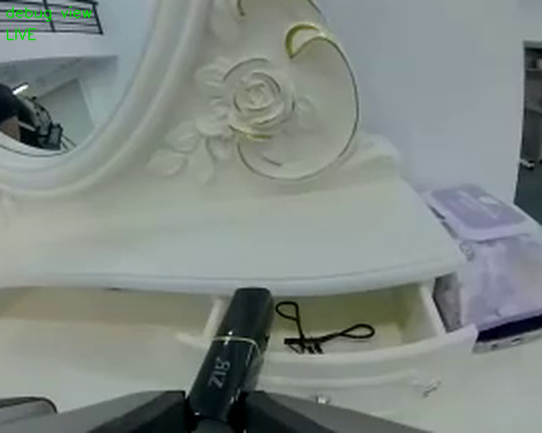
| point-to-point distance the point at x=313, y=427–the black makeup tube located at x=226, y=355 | 5 cm |
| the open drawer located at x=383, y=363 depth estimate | 14 cm |
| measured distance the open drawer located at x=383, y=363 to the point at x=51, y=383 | 30 cm |
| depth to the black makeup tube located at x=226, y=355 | 11 cm |
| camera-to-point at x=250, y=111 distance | 25 cm |
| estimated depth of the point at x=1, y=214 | 35 cm |
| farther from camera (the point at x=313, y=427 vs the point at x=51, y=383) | the point at x=51, y=383 |
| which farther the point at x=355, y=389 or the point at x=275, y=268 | the point at x=275, y=268 |
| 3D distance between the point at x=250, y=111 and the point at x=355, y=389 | 21 cm |
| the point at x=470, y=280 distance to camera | 19 cm |
